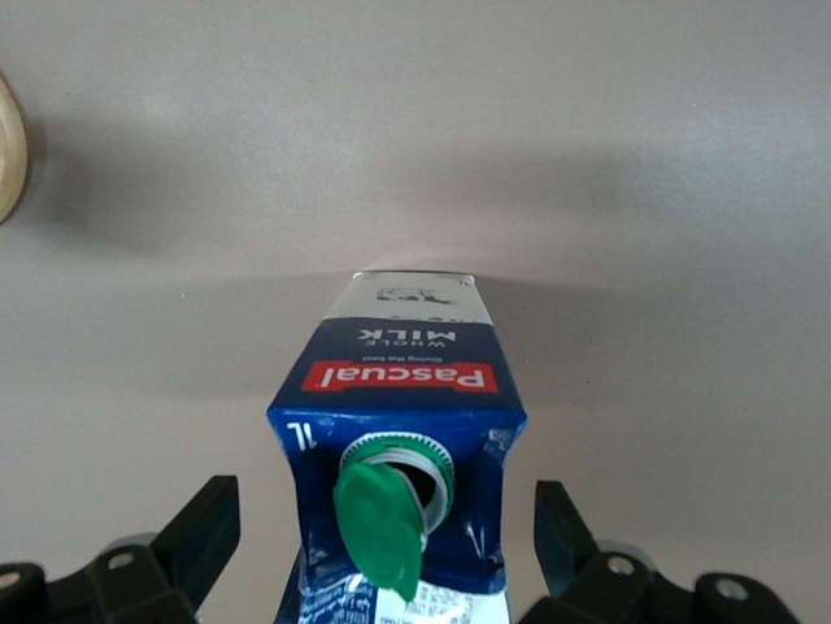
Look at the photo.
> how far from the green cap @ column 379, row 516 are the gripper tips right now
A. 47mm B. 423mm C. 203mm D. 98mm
A
